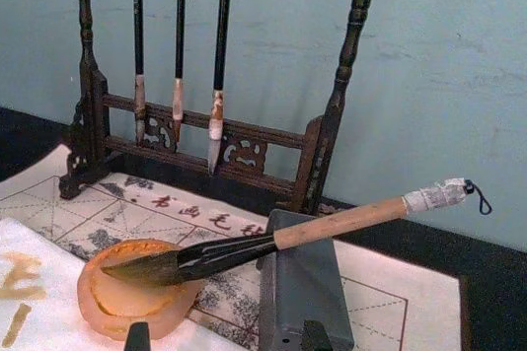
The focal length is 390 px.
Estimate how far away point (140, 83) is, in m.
0.37
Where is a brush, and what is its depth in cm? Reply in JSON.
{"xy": [194, 262], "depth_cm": 28.3}
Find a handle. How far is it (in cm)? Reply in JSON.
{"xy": [446, 193], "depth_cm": 21.7}
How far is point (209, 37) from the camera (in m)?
0.46
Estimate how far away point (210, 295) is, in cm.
31.4
